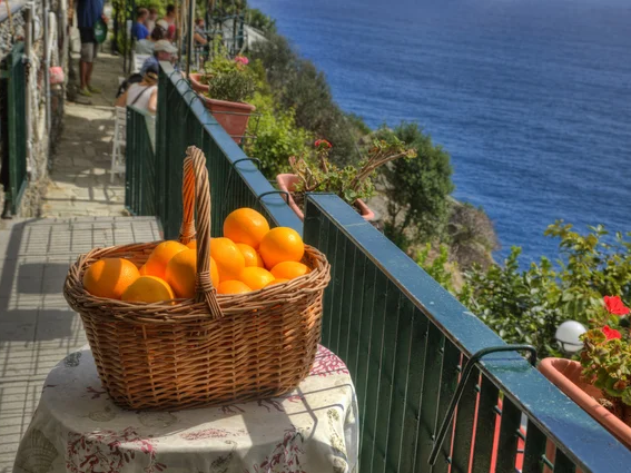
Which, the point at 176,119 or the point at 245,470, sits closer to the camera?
the point at 245,470

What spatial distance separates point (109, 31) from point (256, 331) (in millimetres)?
22408

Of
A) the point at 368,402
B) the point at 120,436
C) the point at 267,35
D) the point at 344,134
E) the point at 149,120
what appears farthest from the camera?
the point at 267,35

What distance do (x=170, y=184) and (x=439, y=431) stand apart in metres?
4.39

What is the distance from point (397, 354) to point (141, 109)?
7368mm

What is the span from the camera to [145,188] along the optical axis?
26.1 feet

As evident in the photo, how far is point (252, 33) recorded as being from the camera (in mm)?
46736

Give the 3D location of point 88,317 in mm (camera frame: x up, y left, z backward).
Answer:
(-175, 489, -1780)

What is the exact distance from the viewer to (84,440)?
1.79 meters

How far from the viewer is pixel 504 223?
64681 mm

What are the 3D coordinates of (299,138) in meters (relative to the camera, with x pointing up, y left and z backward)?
(0.94, 0.15, -7.91)

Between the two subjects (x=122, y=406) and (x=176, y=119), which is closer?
(x=122, y=406)

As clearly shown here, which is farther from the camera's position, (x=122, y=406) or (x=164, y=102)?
(x=164, y=102)

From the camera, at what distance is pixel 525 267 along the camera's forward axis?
2068 inches

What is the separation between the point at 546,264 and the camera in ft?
28.1

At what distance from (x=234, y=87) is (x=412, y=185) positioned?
36.3 meters

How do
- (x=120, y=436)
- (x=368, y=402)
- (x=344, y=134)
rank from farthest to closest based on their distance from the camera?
(x=344, y=134) > (x=368, y=402) > (x=120, y=436)

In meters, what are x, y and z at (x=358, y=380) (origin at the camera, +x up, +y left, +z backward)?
(-0.42, -0.13, -2.39)

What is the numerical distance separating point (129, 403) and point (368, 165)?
2.50 m

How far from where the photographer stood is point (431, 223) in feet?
138

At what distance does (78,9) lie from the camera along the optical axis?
47.3ft

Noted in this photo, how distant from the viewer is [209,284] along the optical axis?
67.9 inches

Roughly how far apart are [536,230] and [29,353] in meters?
62.1
